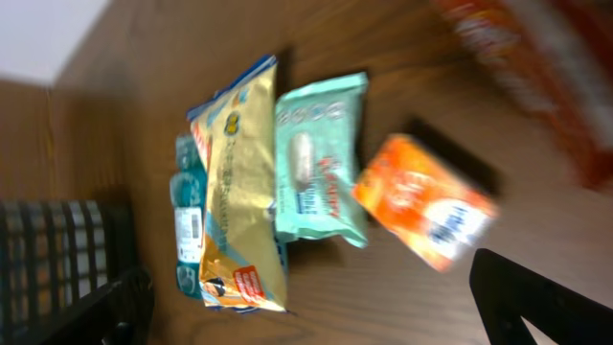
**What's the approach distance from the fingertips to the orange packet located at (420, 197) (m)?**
approx. 0.086 m

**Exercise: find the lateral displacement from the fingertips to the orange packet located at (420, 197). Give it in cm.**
6.7 cm right

